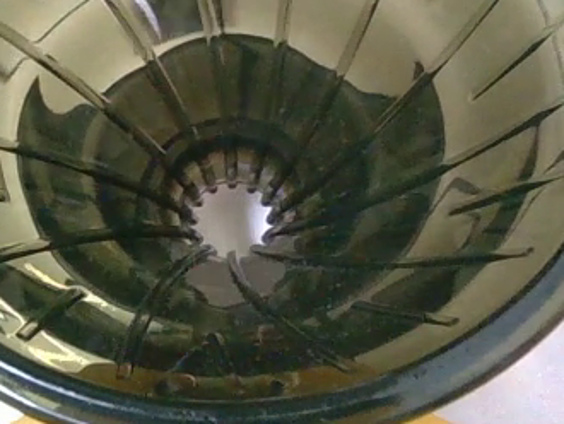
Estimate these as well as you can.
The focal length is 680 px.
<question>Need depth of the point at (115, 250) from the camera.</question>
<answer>12.9cm.</answer>
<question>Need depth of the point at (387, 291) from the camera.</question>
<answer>10.7cm.</answer>
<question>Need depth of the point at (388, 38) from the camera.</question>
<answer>13.0cm.</answer>
